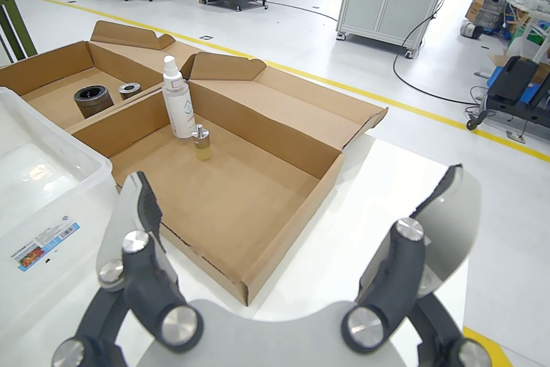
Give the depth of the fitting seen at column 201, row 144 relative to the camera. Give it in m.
0.398 metres
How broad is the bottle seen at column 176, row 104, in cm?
4.0 centimetres
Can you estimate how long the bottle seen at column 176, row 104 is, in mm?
142 millimetres
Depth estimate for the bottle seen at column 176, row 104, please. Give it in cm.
39.7 centimetres
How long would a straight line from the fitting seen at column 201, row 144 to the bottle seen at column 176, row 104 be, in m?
0.076 metres
